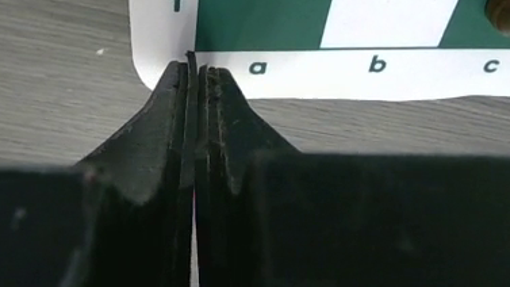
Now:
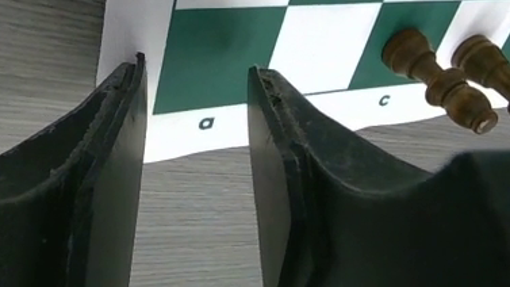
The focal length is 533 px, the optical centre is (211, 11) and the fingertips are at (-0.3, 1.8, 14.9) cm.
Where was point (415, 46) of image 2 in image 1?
out of view
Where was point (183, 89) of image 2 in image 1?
[227, 28]
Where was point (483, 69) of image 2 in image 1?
out of view
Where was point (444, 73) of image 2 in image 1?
out of view
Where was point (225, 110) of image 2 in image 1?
[277, 56]
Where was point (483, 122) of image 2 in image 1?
out of view
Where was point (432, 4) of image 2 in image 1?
out of view
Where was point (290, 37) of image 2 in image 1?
out of view
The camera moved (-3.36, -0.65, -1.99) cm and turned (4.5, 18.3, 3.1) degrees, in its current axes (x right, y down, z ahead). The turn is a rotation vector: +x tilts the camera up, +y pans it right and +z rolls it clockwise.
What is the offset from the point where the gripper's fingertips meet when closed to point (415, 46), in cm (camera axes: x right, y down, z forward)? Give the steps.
Match in image 1: out of view, so can't triangulate
Depth ≈ 18.3 cm
Right of the camera = (x - centre x) · depth / focal length = (415 - 211) · 18.3 / 533 = 7.0 cm
Down from the camera = (y - centre y) · depth / focal length = (46 - 11) · 18.3 / 533 = 1.2 cm
From the fingertips = (right, down, depth) - fingertips = (7.0, 1.2, 18.3) - (-0.3, 1.8, 14.9) = (7.3, -0.6, 3.4) cm
Between the fingers? no
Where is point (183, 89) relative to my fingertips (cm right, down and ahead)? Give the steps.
Match in image 1: (227, 28)
Lens distortion: small
Without the rotation = (227, 28) rotated by (-4.5, -18.3, -3.1) degrees = (54, 76)
Disparity in x = 54 - 183 = -129 px
Pixels from centre = 54 - 211 = -157 px
Depth = (focal length · move right - pixels from centre · move ahead) / disparity = (533 · (-3.36) - (-157) · (-1.99)) / (-129) = (-1790.88 - 312.43) / (-129) = -2103.31 / (-129) = 16.3 cm
Right of the camera = (x - centre x) · depth / focal length = (183 - 211) · 16.3 / 533 = -0.9 cm
Down from the camera = (y - centre y) · depth / focal length = (89 - 11) · 16.3 / 533 = 2.4 cm
From the fingertips = (right, down, depth) - fingertips = (-0.9, 2.4, 16.3) - (-0.3, 1.8, 14.9) = (-0.6, 0.6, 1.4) cm
Between the fingers? maybe
